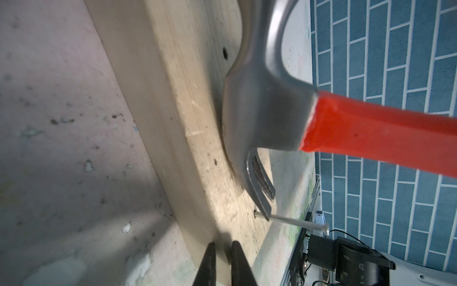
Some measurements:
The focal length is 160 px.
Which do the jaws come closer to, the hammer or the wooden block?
The hammer.

